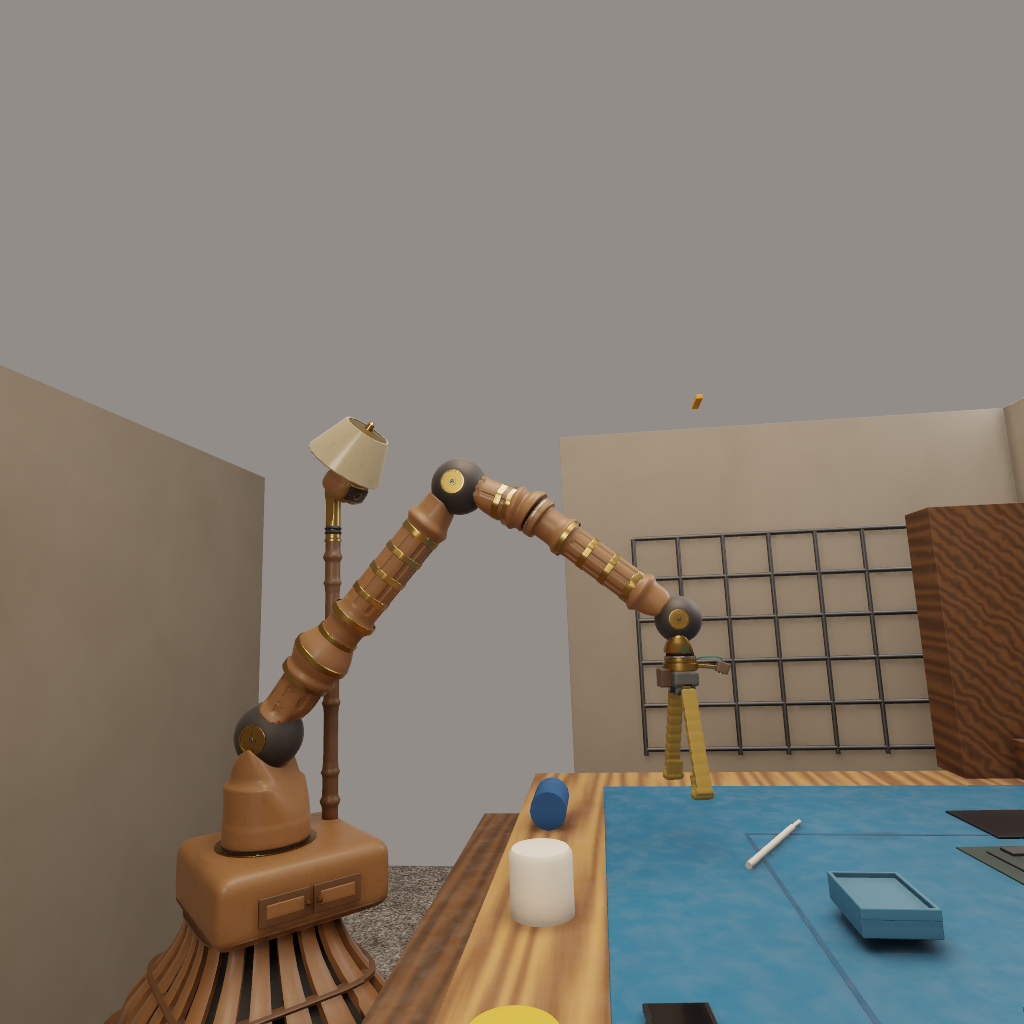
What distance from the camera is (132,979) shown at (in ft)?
6.652

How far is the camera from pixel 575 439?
2.507 meters

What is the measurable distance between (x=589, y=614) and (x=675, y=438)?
719 millimetres

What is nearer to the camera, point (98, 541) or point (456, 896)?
point (456, 896)

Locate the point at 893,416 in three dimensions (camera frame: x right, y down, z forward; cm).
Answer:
(135.6, -33.9, 237.3)

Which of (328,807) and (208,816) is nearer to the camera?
(328,807)

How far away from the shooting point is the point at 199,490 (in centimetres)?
250.9

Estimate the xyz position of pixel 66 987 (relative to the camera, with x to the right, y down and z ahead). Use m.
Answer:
(-1.190, 1.270, 1.783)

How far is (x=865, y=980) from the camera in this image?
2.634ft

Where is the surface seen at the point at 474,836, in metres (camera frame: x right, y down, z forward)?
(-0.098, 0.846, 1.741)

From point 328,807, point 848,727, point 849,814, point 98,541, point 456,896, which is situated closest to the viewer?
point 456,896

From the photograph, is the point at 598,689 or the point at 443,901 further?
the point at 598,689

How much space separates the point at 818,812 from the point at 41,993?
1977 millimetres

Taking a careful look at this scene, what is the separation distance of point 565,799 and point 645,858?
27.7cm

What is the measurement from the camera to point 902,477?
233.6 cm

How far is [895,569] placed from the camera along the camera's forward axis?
228.4cm

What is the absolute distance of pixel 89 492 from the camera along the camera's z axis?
1959 millimetres

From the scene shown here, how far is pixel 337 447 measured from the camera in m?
1.668

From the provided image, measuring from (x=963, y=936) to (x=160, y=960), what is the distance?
1.516 m

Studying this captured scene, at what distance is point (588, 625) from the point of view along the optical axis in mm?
2392

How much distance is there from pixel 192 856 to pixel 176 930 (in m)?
1.153

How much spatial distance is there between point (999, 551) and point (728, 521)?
793 mm

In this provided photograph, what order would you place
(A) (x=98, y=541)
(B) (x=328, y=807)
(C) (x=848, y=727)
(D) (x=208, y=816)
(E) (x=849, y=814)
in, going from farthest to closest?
(D) (x=208, y=816)
(C) (x=848, y=727)
(A) (x=98, y=541)
(B) (x=328, y=807)
(E) (x=849, y=814)
